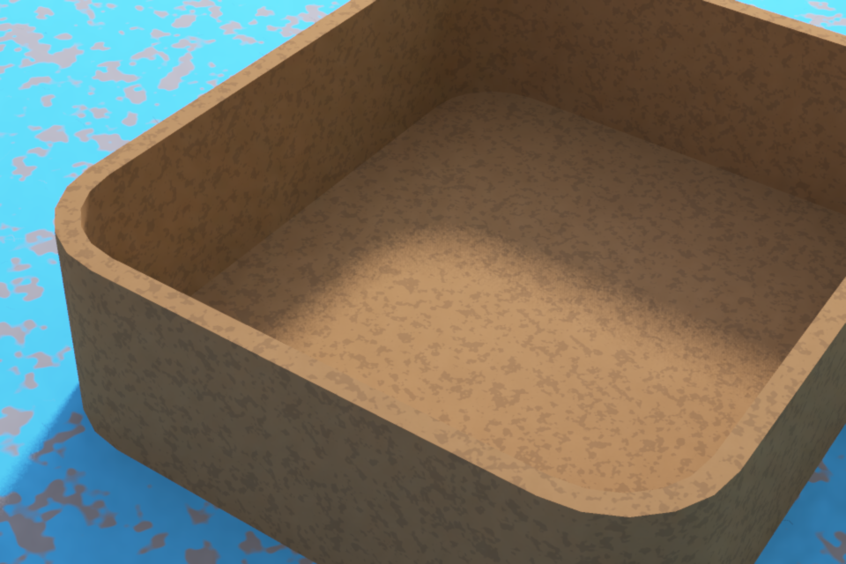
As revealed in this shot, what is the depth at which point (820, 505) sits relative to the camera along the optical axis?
0.428 m

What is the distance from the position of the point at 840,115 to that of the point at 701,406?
0.429 feet

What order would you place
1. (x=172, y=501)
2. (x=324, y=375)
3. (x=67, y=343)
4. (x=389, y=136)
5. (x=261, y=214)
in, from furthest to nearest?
(x=389, y=136) > (x=261, y=214) > (x=67, y=343) > (x=172, y=501) > (x=324, y=375)

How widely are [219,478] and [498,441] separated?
0.085 meters

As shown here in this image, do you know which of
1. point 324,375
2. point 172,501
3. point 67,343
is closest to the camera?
point 324,375

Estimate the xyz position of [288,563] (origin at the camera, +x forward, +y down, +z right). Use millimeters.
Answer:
(405, 78, -37)

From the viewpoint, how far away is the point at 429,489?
0.357 m

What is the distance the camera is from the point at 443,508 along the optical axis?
0.358 meters

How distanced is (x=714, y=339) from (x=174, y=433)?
18.1 centimetres

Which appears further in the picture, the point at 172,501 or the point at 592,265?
the point at 592,265

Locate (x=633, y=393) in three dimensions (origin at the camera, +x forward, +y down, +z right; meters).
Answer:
(0.458, 0.035, 0.066)

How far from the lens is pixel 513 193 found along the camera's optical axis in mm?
541

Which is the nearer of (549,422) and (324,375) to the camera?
(324,375)

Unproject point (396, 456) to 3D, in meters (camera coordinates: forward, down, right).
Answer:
(0.357, 0.043, -0.007)

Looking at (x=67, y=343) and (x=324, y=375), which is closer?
(x=324, y=375)

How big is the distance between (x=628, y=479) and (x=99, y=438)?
159 millimetres

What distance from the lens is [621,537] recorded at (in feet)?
1.097

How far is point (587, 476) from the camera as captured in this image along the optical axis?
430 mm

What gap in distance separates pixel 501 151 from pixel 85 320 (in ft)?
0.677

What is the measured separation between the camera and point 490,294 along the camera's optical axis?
1.621 ft

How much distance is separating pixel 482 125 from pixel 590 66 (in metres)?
0.048

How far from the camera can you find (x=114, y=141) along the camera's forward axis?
565 mm

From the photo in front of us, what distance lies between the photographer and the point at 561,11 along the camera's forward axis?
0.562 m
